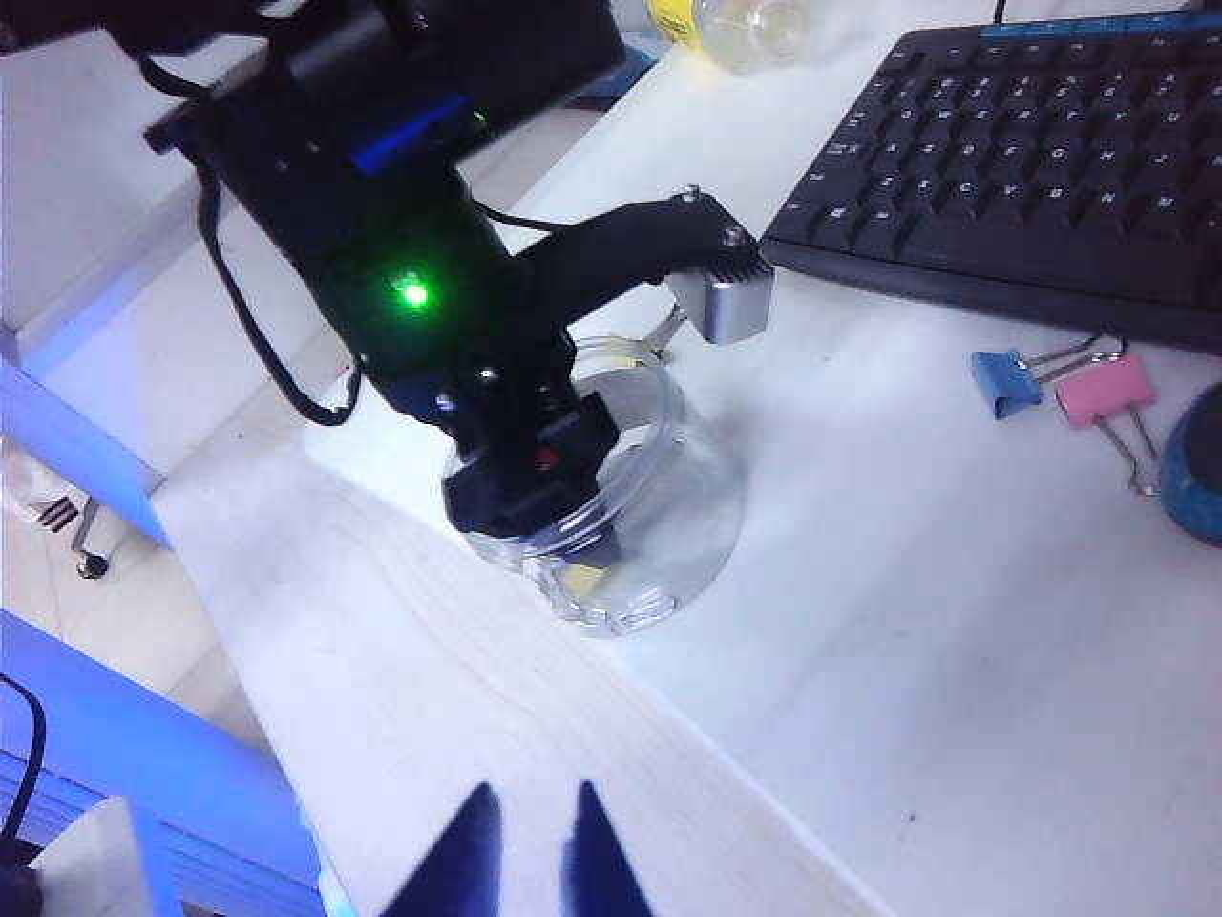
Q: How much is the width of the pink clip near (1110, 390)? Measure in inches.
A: 0.7 inches
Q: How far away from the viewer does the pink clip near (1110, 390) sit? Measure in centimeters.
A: 28.8 centimeters
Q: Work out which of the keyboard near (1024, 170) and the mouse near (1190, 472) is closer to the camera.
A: the mouse
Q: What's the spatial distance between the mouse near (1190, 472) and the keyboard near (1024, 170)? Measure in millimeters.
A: 157 millimeters
